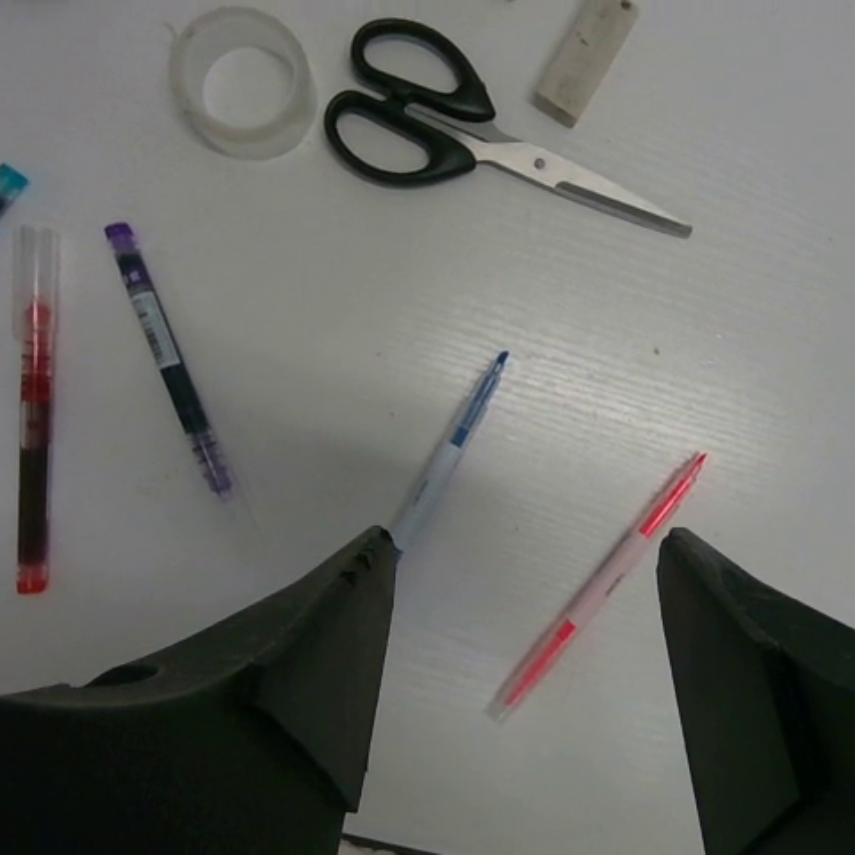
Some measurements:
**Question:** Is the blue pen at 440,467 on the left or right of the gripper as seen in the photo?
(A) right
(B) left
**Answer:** (B)

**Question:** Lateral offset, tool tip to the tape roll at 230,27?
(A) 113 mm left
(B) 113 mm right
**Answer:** (A)

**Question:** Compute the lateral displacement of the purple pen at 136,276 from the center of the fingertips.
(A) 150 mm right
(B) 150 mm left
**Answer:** (B)

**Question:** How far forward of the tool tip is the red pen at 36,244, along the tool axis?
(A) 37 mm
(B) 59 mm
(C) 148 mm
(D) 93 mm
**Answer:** (C)

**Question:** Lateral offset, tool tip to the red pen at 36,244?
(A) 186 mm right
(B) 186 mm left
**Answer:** (B)

